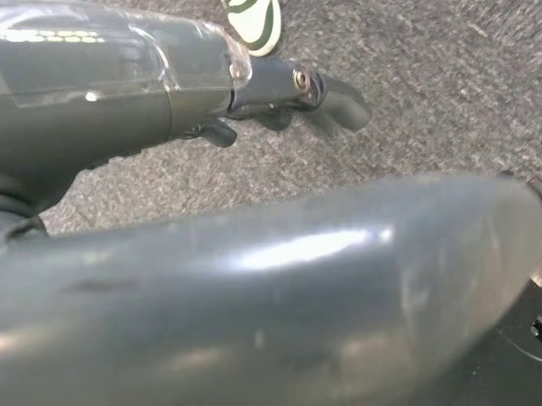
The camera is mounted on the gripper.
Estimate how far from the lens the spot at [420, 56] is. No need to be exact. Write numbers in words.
nineteen inches
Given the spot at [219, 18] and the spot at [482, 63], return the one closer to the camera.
the spot at [482, 63]
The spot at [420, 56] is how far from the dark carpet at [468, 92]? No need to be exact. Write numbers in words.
three inches
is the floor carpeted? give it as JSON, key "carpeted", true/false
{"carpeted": true}
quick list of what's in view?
dark grey robot arm parts, speckled carpet, tip of a white and green shoe
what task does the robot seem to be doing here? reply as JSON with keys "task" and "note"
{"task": null, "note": "no clear task, just robot arm parts over a carpeted floor"}
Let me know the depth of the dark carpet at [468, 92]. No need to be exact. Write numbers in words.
eighteen inches
